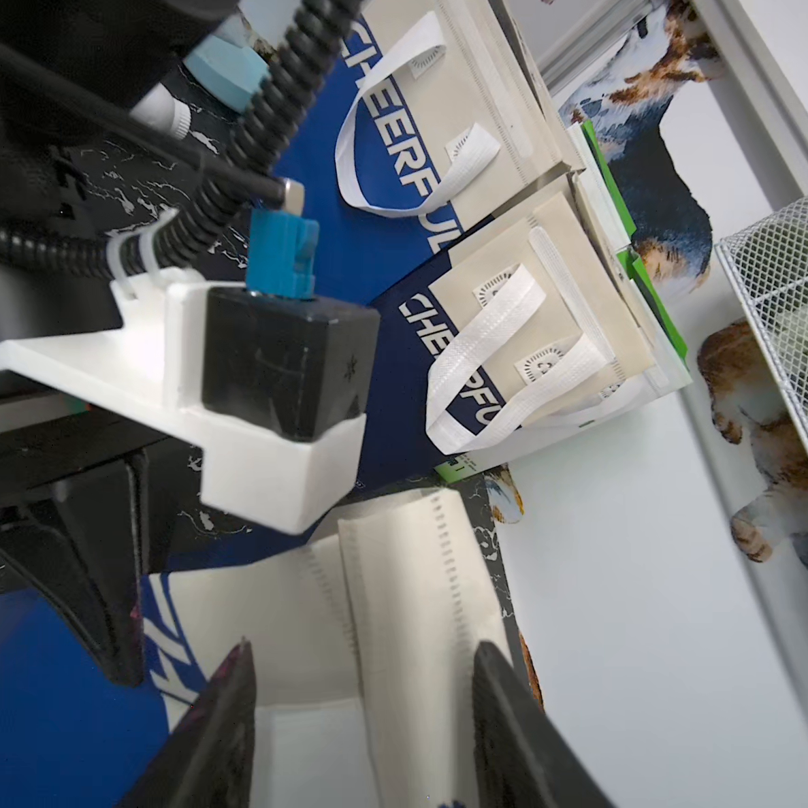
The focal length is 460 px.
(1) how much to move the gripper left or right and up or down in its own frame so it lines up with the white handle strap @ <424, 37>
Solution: The sideways and vertical offset from the gripper's axis to the white handle strap @ <424, 37> is 0.040 m right and 0.166 m up.
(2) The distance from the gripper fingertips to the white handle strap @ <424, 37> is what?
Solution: About 0.401 m from the white handle strap @ <424, 37>.
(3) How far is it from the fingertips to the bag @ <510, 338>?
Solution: Around 0.239 m, I'd say.
